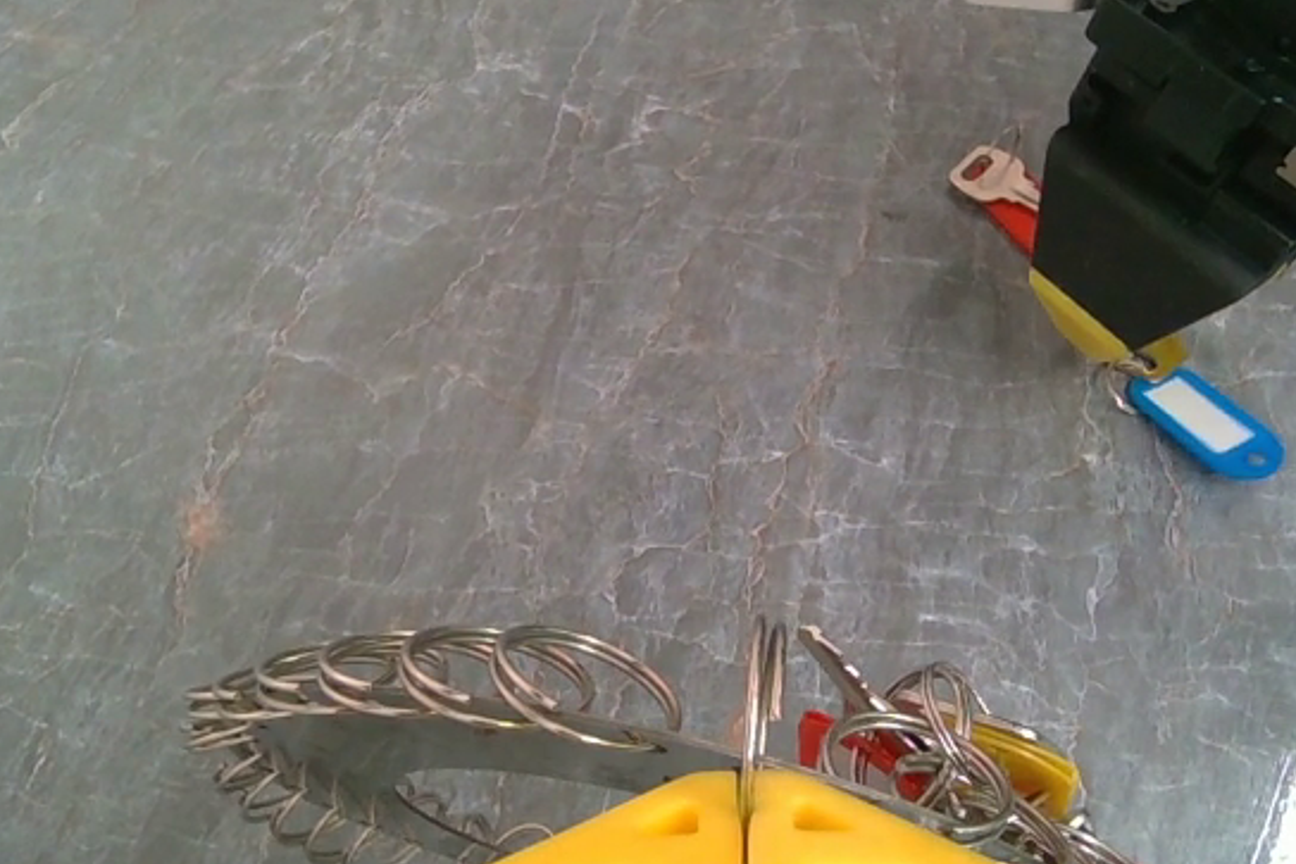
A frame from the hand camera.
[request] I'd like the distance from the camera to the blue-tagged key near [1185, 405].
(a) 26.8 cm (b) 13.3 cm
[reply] a
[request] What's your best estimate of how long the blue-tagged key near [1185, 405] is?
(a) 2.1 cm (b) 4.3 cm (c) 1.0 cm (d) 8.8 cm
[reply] b
